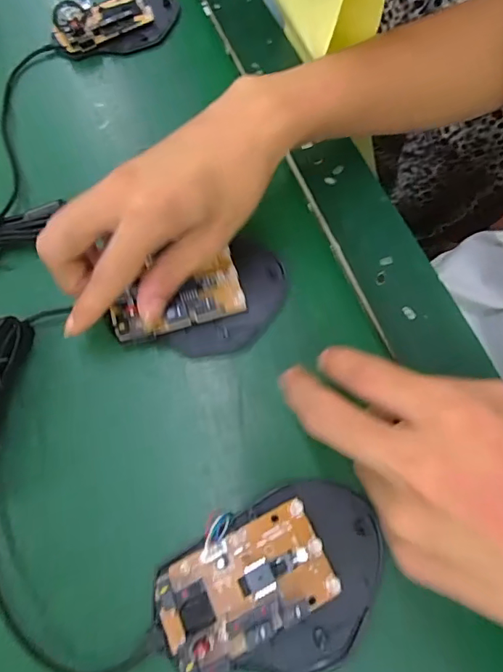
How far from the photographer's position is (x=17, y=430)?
0.913 ft

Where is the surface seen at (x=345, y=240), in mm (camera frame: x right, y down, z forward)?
(62, -63, 307)

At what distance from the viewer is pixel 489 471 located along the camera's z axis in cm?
17.1

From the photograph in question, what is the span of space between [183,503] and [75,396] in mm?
87

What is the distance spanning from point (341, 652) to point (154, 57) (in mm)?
419

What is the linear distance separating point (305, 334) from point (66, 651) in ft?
0.616

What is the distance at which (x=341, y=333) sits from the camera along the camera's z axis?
285 millimetres

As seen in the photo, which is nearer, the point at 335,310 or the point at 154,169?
the point at 154,169

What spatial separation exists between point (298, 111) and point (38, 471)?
24.0 centimetres

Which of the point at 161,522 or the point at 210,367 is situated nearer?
the point at 161,522

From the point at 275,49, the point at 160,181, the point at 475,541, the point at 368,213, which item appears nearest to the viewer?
the point at 475,541

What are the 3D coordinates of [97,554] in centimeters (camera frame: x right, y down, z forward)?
(-7.4, 10.5, 24.9)

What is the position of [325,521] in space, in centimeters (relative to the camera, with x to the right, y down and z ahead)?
(3.7, 9.0, 24.7)

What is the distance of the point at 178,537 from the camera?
9.93 inches

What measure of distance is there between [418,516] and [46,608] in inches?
6.94

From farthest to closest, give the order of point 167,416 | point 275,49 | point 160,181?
point 275,49
point 167,416
point 160,181

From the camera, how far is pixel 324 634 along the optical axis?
0.776 ft

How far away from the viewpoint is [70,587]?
0.799ft

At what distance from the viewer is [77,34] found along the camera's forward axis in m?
0.367

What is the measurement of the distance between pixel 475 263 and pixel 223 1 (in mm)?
328

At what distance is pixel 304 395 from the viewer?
0.225m

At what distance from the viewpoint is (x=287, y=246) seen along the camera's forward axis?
31.4 cm

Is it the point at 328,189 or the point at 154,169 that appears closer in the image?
the point at 154,169
